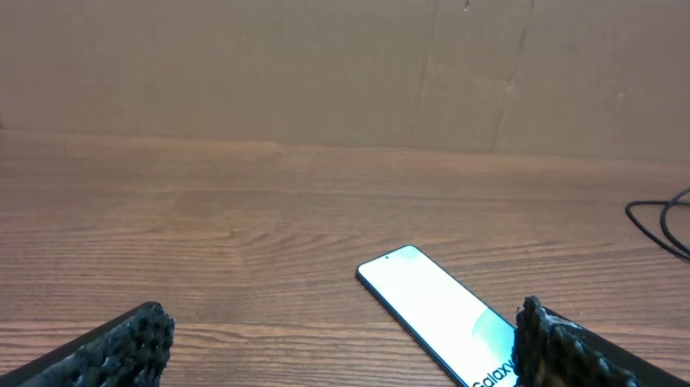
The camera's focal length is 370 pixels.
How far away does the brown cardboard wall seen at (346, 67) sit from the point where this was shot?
22.4 inches
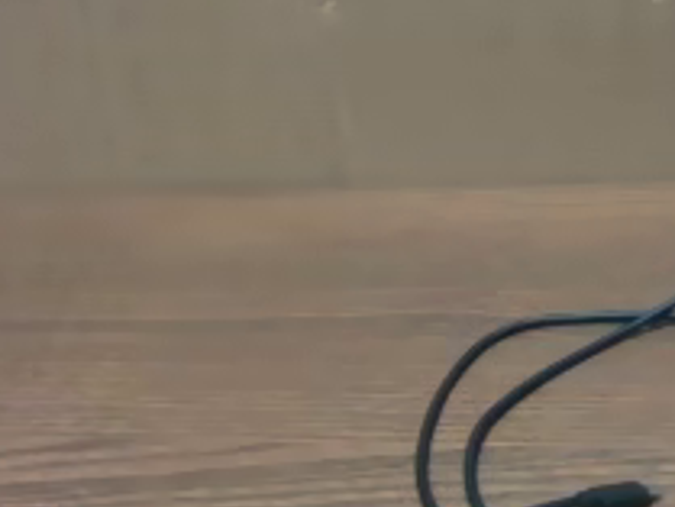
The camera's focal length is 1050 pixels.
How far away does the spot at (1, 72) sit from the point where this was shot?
27.6 inches
